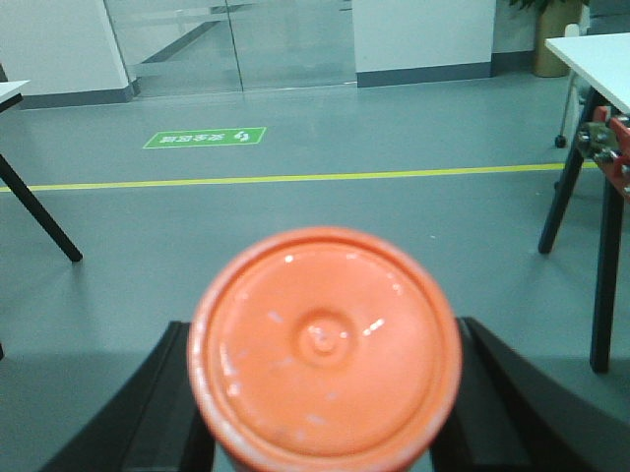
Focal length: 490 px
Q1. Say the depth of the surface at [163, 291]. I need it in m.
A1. 1.772 meters.

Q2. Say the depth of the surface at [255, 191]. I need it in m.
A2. 2.368 meters.

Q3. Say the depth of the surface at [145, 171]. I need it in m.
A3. 2.725 meters.

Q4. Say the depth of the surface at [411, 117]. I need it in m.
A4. 2.936 meters.

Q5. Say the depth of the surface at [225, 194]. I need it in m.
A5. 2.386 meters.

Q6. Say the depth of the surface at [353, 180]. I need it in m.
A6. 2.353 meters.

